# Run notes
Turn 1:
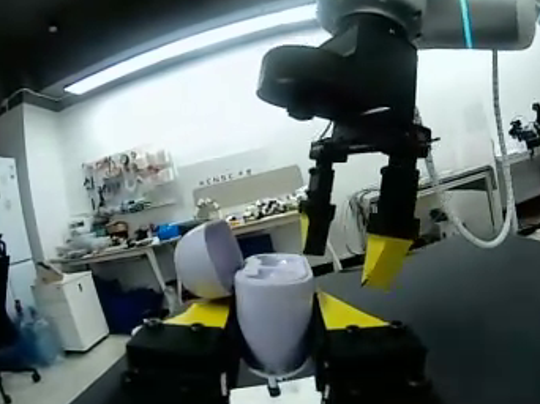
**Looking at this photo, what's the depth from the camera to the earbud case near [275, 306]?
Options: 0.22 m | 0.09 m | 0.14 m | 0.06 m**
0.09 m

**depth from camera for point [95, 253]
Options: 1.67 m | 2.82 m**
2.82 m

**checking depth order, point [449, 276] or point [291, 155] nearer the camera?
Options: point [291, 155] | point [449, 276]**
point [449, 276]

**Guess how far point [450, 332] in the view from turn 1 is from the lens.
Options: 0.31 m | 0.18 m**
0.31 m

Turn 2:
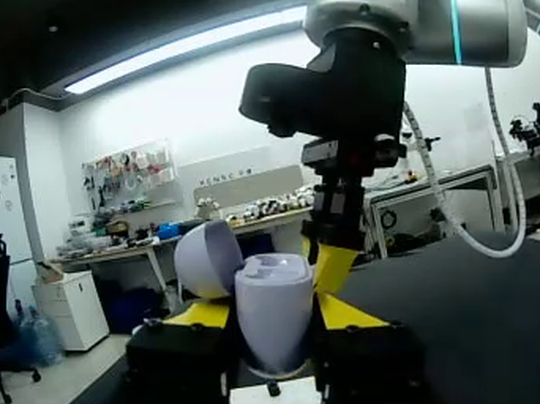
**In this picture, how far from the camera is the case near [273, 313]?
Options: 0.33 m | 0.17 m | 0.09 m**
0.09 m

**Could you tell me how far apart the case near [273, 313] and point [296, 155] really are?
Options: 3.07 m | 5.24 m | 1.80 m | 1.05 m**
3.07 m

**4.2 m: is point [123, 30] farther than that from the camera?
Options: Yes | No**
No

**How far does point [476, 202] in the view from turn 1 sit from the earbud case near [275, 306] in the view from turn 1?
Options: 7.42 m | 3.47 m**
3.47 m

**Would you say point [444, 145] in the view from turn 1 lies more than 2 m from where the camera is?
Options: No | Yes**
Yes

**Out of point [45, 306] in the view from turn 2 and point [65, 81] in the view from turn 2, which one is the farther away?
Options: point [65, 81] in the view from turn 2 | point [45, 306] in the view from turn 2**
point [65, 81] in the view from turn 2

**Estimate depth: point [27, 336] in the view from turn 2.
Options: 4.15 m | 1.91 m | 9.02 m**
1.91 m

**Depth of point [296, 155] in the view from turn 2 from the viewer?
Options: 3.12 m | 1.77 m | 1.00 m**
3.12 m

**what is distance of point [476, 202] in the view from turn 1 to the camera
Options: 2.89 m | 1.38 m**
2.89 m

